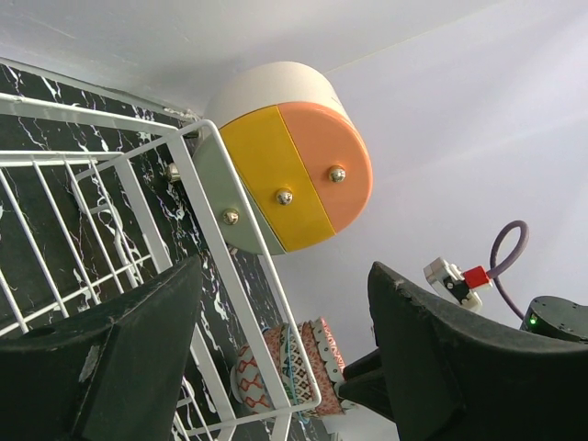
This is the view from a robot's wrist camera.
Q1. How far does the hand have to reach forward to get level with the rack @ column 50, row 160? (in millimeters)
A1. 99

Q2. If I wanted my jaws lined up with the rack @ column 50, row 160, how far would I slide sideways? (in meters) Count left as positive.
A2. 0.155

